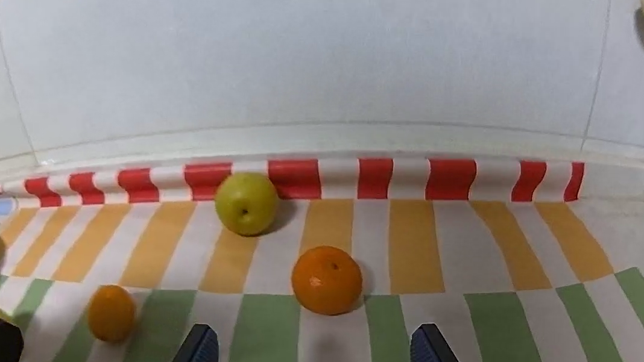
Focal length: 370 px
The depth at the larger orange near [327, 280] is 210 millimetres.
In camera coordinates, the small orange near [111, 314] has a depth of 199 millimetres.
The width of the larger orange near [327, 280] is 43 millimetres.
The span of the green apple from edge to edge is 50 millimetres.
Between the larger orange near [327, 280] and the green apple near [247, 204], the distance is 92 millimetres.
